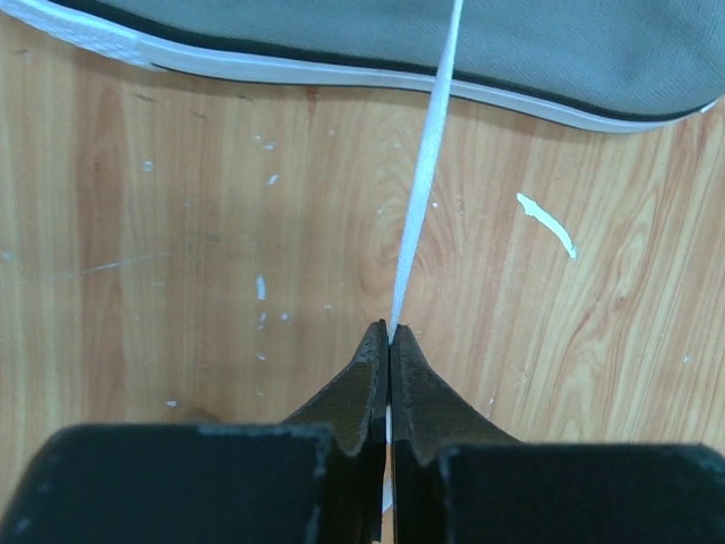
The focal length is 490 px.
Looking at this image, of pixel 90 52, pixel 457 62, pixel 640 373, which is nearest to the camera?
pixel 457 62

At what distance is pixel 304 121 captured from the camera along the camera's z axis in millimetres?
164

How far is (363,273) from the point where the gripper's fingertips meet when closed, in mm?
35

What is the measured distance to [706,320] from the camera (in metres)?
0.189

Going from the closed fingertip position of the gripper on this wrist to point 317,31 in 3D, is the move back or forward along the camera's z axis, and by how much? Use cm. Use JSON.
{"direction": "back", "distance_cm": 2.0}

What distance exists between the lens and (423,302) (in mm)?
181

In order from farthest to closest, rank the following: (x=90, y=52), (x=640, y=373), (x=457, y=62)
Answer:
(x=640, y=373) > (x=90, y=52) > (x=457, y=62)

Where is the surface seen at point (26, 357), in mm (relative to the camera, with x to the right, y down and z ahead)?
(-118, 30, 179)

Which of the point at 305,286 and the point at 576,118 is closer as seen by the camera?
the point at 576,118

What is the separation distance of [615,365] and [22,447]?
23.1 centimetres

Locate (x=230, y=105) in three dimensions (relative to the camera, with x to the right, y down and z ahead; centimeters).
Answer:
(-4.2, -5.4, 16.1)

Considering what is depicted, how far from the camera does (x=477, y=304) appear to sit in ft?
0.599

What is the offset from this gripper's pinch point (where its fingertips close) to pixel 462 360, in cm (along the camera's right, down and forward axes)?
(3.0, 1.6, 3.9)

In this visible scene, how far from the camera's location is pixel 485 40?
12.9 cm

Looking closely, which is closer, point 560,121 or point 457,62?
point 457,62

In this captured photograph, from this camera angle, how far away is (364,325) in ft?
0.598

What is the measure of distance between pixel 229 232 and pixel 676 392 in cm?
19.1

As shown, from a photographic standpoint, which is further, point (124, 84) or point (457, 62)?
point (124, 84)

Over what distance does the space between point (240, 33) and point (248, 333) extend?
0.326 feet

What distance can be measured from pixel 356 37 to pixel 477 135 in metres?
0.058

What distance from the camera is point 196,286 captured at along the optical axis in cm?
17.6

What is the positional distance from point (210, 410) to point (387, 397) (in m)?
0.117

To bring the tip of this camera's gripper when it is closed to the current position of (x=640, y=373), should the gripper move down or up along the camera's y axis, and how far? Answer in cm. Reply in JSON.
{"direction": "down", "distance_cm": 2.3}

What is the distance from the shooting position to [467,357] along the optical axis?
188 mm

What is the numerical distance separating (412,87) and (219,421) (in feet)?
0.456

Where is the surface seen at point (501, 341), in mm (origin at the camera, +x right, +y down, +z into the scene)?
(54, 27, 187)

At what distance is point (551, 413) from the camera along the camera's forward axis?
0.196 m
